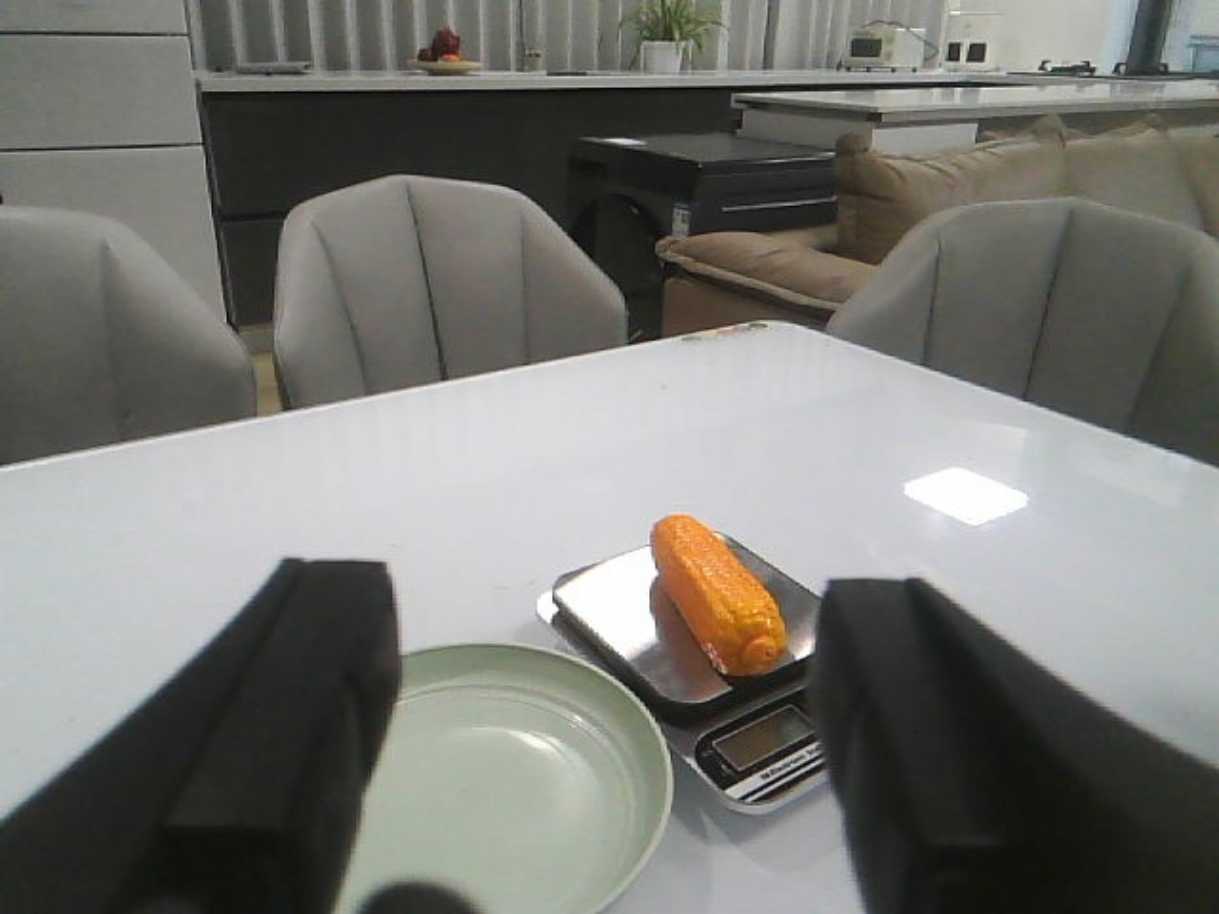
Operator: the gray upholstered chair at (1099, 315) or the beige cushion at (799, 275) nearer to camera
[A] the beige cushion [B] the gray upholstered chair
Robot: [B]
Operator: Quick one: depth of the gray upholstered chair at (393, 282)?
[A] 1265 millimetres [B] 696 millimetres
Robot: [A]
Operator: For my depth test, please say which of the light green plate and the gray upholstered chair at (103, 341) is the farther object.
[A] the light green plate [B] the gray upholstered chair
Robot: [B]
